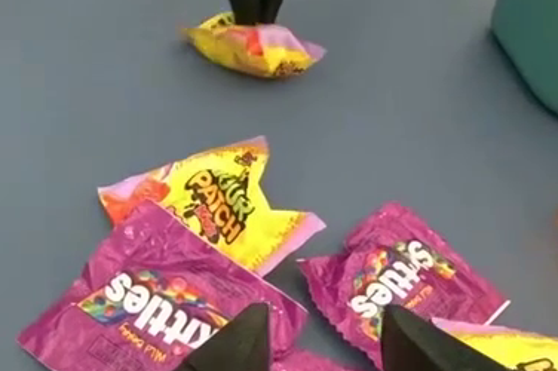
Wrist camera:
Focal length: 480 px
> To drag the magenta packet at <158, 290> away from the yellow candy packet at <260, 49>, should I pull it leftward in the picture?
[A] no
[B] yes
[B] yes
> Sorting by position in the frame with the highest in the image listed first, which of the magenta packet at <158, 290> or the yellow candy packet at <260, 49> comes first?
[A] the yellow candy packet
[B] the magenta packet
[A] the yellow candy packet
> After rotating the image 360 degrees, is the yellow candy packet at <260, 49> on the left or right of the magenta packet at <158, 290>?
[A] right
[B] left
[A] right
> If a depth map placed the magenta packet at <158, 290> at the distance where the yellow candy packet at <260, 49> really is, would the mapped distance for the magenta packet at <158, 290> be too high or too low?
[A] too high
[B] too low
[A] too high
